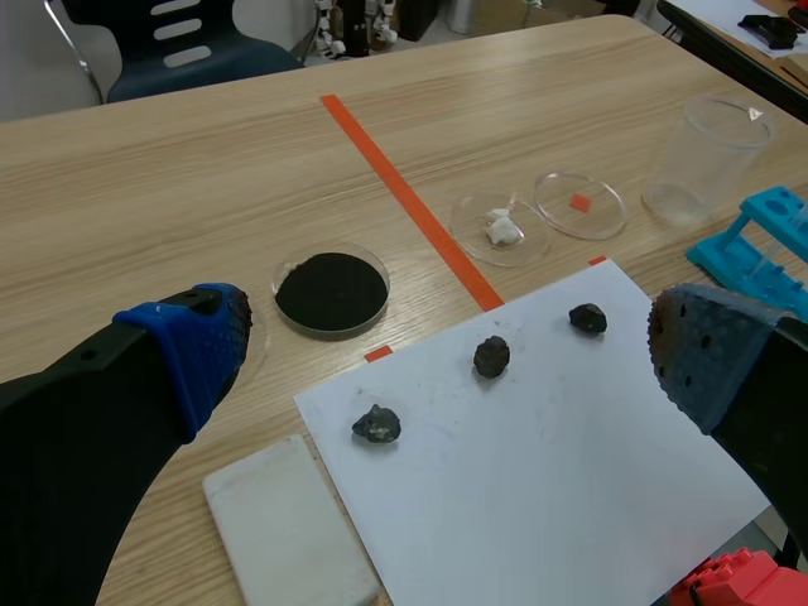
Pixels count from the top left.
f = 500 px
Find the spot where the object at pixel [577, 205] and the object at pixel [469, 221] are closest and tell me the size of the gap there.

1.0 cm

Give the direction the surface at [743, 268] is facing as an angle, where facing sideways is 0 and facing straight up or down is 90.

85 degrees

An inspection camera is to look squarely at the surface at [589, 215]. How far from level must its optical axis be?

90 degrees

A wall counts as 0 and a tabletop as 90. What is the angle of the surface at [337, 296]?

88 degrees

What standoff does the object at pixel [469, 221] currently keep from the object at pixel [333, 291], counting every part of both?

7.5 cm

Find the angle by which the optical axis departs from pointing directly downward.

38 degrees

